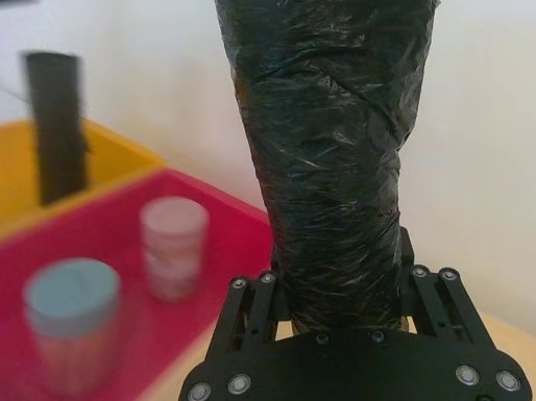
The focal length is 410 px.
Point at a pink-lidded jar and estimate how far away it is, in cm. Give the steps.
Location: (175, 222)
Endpoints: (174, 197), (174, 301)
Size in pixels = 301 − 197 = 104 px
True size ≈ 9.2 cm
Depth = focal length × true size / size in pixels = 410 × 9.2 / 104 = 36.3 cm
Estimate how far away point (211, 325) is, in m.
0.34
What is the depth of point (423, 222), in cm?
38.5
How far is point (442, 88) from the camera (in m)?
0.33
